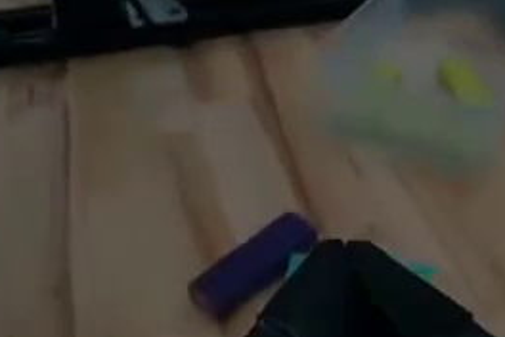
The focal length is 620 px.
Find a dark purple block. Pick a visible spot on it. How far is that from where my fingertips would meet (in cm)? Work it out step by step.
Where the fingertips would meet: pixel (343, 270), depth: about 10.9 cm
Dark purple block: pixel (247, 270), depth: about 32.6 cm
Forward = object depth - fingertip depth = 32.6 - 10.9 = 21.7 cm
Right of the fingertips: about -2.9 cm
Down from the fingertips: about 3.8 cm
Straight-line distance = sqrt(forward^2 + right^2 + down^2) = sqrt(21.7^2 + (-2.9)^2 + 3.8^2) = 22.2 cm
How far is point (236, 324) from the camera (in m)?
0.316
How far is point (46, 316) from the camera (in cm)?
32.2
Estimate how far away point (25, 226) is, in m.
0.374
